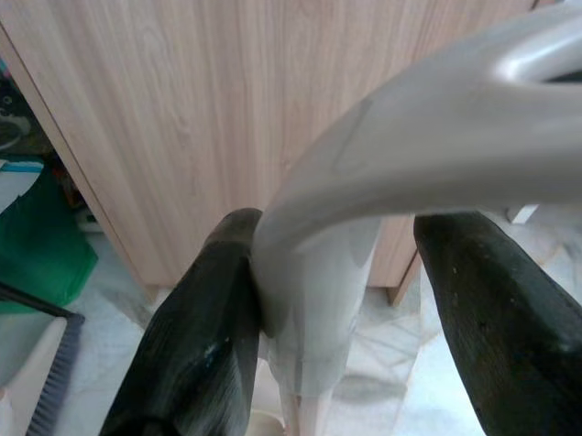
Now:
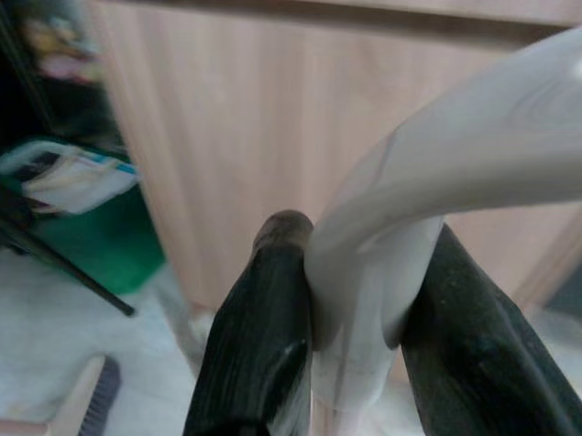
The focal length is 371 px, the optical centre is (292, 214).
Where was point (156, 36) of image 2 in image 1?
out of view
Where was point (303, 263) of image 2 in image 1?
on the gripper
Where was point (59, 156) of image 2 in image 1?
out of view
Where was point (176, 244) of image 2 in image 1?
[133, 225]
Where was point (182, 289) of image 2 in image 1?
[142, 274]
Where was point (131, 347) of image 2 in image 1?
[92, 352]
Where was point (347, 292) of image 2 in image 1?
on the gripper
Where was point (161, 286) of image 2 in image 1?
[104, 283]
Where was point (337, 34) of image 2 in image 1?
out of view
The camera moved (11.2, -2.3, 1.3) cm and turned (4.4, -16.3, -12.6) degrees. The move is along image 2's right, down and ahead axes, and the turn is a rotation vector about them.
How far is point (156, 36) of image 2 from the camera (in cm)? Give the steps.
Same point in image 1: out of view, so can't triangulate
Estimated depth ≈ 37.7 cm
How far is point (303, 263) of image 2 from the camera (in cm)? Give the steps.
Same point in image 1: it moves with the camera, so can't triangulate
Estimated depth ≈ 6.8 cm
